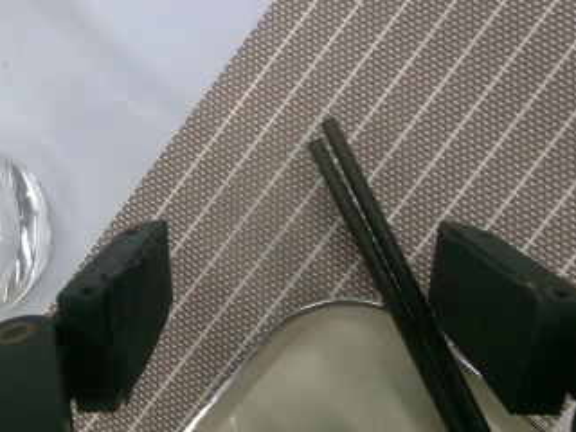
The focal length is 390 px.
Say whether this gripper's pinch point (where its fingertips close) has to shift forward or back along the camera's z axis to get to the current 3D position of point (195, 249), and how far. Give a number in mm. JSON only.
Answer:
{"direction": "forward", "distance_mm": 21}

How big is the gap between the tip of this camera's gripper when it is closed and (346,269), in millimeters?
26

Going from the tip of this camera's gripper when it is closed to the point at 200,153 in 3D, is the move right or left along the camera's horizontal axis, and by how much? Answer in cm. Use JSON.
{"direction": "left", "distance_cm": 3.2}

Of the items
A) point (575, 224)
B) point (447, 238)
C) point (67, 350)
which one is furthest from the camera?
point (575, 224)

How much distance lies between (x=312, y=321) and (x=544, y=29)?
0.12 m

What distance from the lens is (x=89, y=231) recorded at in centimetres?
13.7

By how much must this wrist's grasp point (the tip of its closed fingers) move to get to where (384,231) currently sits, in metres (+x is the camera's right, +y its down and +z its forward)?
(0.028, -0.002, 0.013)

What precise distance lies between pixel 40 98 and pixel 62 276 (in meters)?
0.07

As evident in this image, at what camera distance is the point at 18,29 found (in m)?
0.14

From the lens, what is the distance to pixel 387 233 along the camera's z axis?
0.412 feet

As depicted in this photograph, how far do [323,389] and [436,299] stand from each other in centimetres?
5.4

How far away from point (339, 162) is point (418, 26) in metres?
0.05

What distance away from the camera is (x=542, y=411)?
70 mm

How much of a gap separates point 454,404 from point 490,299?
0.04m

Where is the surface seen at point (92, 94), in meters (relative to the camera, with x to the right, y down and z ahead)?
(-0.072, -0.045, 0.139)

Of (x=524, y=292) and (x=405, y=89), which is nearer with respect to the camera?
(x=524, y=292)

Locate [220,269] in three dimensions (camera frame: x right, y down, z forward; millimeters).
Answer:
(-23, 18, 132)

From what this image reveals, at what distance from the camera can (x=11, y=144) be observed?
141 mm

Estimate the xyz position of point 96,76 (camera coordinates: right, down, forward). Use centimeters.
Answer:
(-7.1, -5.1, 13.9)

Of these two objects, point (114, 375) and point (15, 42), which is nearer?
point (114, 375)

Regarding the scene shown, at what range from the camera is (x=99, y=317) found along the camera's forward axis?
0.06 meters

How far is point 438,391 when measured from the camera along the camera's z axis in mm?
99

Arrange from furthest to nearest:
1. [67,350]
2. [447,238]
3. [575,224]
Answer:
1. [575,224]
2. [447,238]
3. [67,350]

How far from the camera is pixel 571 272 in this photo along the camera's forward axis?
4.91 inches

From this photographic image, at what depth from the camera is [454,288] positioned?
88 mm
